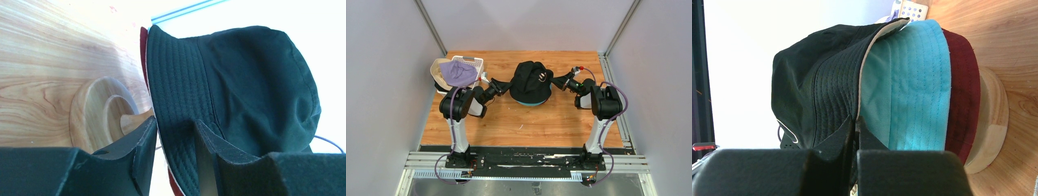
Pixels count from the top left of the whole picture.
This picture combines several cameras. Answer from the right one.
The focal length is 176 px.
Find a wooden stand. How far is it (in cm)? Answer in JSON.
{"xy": [994, 110], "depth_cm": 18.6}
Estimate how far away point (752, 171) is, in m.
0.031
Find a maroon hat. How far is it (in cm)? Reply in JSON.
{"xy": [963, 90], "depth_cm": 15.6}
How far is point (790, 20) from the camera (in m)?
0.821
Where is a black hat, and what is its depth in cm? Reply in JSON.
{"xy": [826, 81], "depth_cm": 15.4}
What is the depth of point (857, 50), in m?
0.147
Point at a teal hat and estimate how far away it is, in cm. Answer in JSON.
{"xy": [912, 81], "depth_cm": 15.0}
